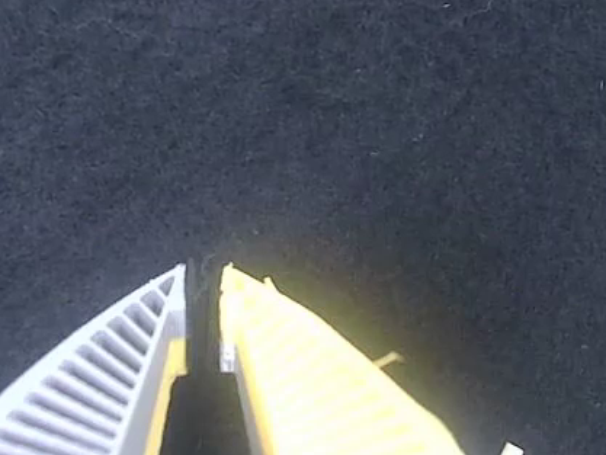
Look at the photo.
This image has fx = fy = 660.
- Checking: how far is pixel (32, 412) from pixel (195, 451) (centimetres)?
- 7 cm
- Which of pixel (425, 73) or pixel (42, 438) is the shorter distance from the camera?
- pixel (42, 438)
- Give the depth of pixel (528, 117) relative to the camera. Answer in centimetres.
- 18 cm
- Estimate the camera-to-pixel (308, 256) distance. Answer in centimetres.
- 16 cm
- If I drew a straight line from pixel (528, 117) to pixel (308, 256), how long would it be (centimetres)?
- 7 cm
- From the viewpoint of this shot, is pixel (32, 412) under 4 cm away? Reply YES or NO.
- NO
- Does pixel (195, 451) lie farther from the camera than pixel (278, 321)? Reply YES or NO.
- YES
